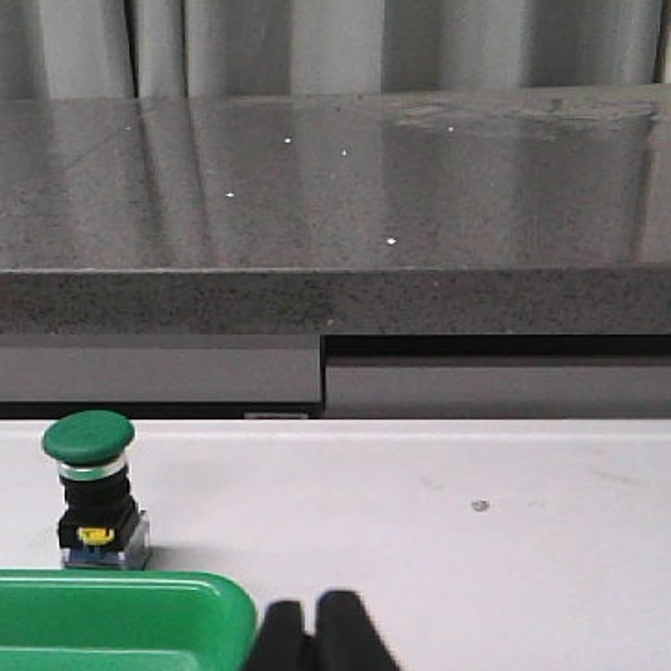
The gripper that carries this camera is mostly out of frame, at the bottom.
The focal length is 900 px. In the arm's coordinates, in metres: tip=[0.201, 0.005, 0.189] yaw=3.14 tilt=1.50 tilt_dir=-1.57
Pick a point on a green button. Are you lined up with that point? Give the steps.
Green button: pixel (91, 437)
Spot straight below the gripper: below the picture
Offset right in the picture: about -0.102 m
Offset up in the picture: about 0.257 m
Picture right, in the arm's axes = (cos(yaw), sin(yaw)) = (cos(3.14), sin(3.14)) = (-1.000, 0.002)
Picture up, in the arm's axes = (-sin(yaw), cos(yaw)) = (-0.002, -1.000)
Move = offset right * picture right + offset up * picture up = -0.102 * (-1.000, 0.002) + 0.257 * (-0.002, -1.000) = (0.101, -0.257) m
New position = tip + move = (0.201, 0.005) + (0.101, -0.257) = (0.302, -0.252) m
Distance to move = sqrt(0.101^2 + (-0.257)^2) = 0.276 m
Lined up (within 0.02 m)? 0.276 >= 0.02, so no
